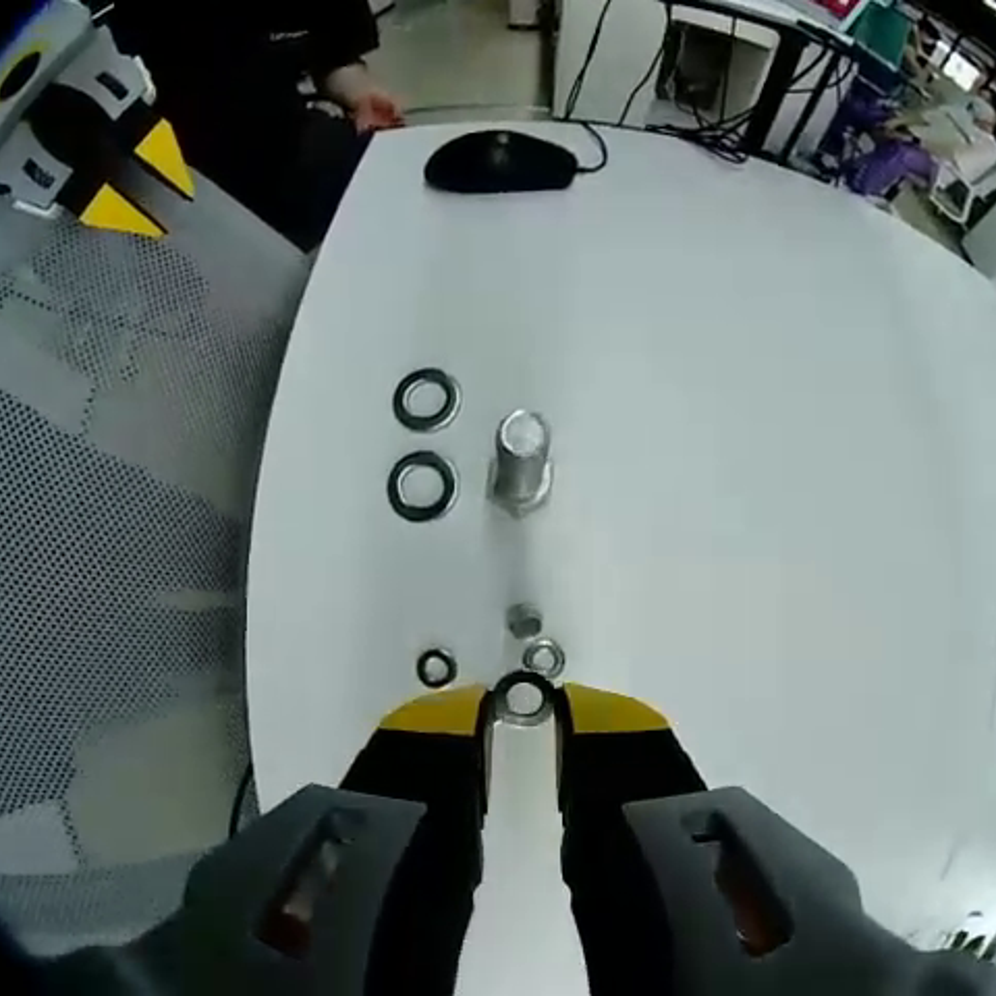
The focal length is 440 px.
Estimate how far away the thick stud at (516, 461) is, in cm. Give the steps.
Real span ≈ 1.9 cm
Edge pixels: (496, 461), (550, 461)
Apparent span = 550 - 496 = 54 px
Distance from the camera = focal length · real span / apparent span = 440 · 1.9 / 54 = 15.5 cm
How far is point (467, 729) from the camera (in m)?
0.083
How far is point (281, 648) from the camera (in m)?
0.193
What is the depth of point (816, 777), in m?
0.169
